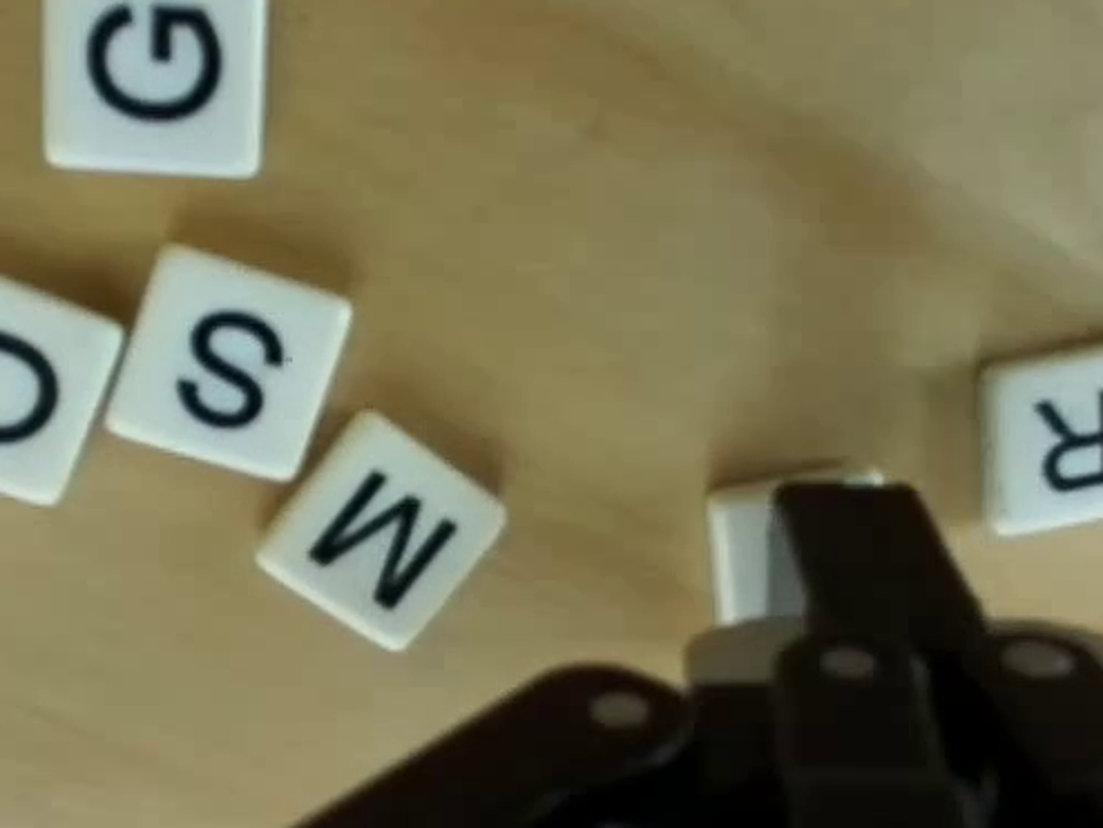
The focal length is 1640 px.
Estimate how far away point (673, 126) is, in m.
0.160
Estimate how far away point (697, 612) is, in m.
0.177
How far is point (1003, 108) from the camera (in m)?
0.167
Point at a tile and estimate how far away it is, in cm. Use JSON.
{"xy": [150, 18], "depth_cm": 14.2}
